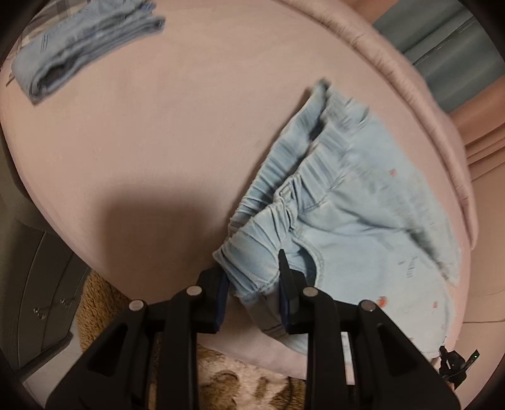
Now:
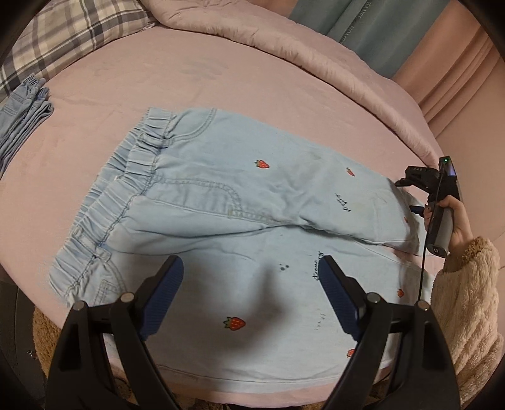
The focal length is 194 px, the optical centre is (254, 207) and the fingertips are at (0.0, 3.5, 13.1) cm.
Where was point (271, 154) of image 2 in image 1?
[398, 165]
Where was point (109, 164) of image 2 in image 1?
[296, 123]
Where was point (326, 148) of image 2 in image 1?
[418, 172]
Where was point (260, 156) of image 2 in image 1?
[394, 165]
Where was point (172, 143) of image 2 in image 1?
[347, 129]
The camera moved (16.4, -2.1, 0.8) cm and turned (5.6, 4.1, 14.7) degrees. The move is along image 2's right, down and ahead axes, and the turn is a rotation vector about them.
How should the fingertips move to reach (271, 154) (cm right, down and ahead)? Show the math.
Match in image 1: (398, 165)
Lens distortion: too large to triangulate
Estimated depth ≈ 24.8 cm
Right of the camera ≈ 2.3 cm
Down from the camera ≈ -7.0 cm
Offset = (right, down, depth) - fingertips = (2.3, -7.0, 24.8) - (0.0, 3.5, 13.1) = (2.3, -10.5, 11.7) cm
If I closed now, would that point be between the fingertips? no
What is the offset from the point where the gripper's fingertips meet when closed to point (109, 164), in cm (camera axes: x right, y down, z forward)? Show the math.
Match in image 1: (296, 123)
Lens distortion: too large to triangulate
Estimated depth ≈ 16.0 cm
Right of the camera ≈ -15.3 cm
Down from the camera ≈ -4.5 cm
Offset = (right, down, depth) - fingertips = (-15.3, -4.5, 16.0) - (0.0, 3.5, 13.1) = (-15.3, -8.0, 2.9) cm
If I closed now, would that point be between the fingertips? no
